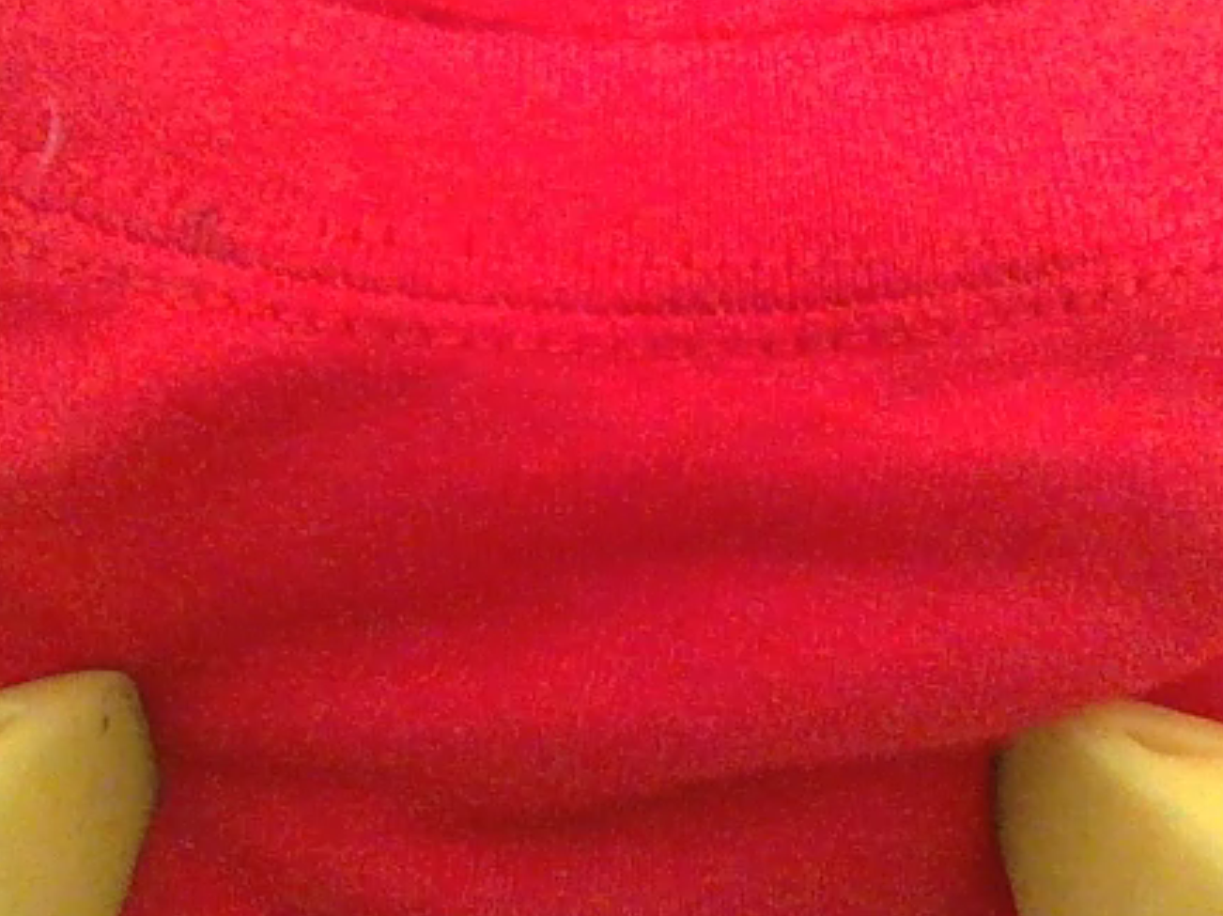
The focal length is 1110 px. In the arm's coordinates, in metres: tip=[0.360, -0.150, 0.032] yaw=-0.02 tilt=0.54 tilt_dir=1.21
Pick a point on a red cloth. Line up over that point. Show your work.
Red cloth: pixel (643, 243)
Spot straight below the gripper: (568, 735)
Gap right in the image ≈ 0.002 m
Gap up in the image ≈ 0.040 m
Image right, in the arm's axes = (cos(yaw), sin(yaw)) = (cos(-0.02), sin(-0.02)) = (1.000, -0.020)
Image up, in the arm's axes = (-sin(yaw), cos(yaw)) = (0.020, 1.000)
Move = gap right * image right + gap up * image up = 0.002 * (1.000, -0.020) + 0.040 * (0.020, 1.000) = (0.003, 0.040) m
Goal = tip + move = (0.360, -0.150) + (0.003, 0.040) = (0.363, -0.110) m
Length of the move = sqrt(0.003^2 + 0.040^2) = 0.040 m
Lined up before moving (within 0.02 m)? 0.040 >= 0.02, so no
